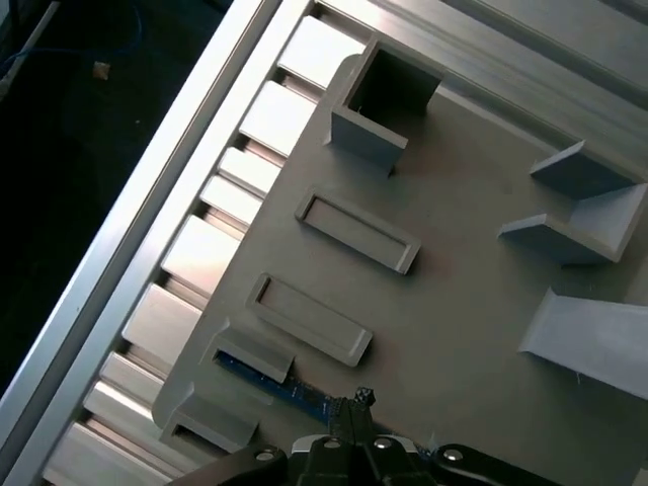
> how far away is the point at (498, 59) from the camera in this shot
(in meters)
About 0.203 meters.
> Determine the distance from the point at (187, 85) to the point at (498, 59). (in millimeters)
About 160 millimeters.
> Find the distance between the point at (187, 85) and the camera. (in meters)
About 0.205 meters.
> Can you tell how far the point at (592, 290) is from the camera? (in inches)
About 7.5 inches.
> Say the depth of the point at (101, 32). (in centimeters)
About 102.0 centimeters.
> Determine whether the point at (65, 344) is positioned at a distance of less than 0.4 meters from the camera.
Yes.
